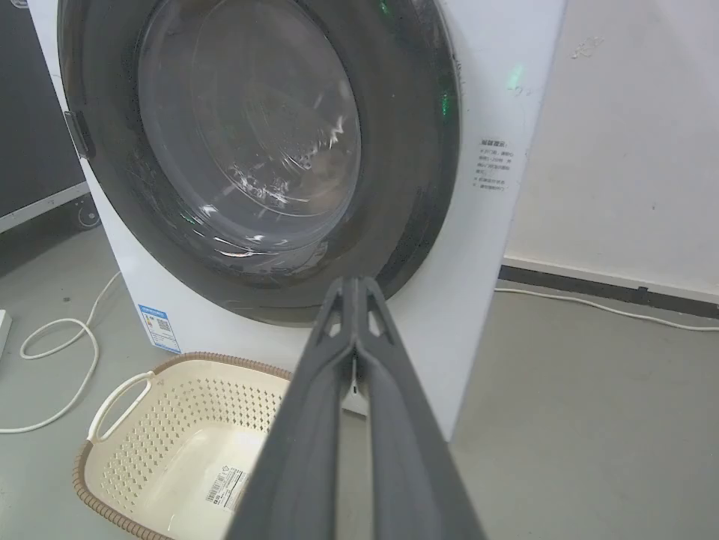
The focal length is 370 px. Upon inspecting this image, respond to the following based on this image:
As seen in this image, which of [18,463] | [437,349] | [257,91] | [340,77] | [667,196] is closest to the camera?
[340,77]

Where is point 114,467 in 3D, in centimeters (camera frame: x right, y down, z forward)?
(-33.1, 26.8, 47.4)

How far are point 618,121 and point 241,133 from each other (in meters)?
0.73

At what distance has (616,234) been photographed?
33.27 inches

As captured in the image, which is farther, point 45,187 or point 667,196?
point 45,187

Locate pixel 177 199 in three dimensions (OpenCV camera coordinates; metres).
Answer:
(-0.253, -0.098, 0.499)

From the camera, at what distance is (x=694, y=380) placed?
28.52 inches

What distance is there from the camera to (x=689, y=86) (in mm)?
665

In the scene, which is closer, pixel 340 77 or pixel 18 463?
pixel 340 77

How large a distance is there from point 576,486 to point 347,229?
53.7 centimetres

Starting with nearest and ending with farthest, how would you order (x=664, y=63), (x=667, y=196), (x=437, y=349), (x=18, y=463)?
1. (x=437, y=349)
2. (x=18, y=463)
3. (x=664, y=63)
4. (x=667, y=196)

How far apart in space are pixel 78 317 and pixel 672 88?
1.37 m

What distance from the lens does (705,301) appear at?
848 millimetres

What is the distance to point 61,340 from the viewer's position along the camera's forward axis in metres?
0.79

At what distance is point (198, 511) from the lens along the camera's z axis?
51.1cm

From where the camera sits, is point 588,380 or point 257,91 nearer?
point 257,91

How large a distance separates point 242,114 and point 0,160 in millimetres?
924

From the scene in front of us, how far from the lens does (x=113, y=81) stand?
0.42 meters

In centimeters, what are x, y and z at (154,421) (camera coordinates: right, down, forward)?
(-31.3, 23.1, 54.3)

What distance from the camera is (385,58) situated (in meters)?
0.30

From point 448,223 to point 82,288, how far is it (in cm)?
103.1

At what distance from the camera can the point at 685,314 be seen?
87.7 centimetres

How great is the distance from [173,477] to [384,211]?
527 mm
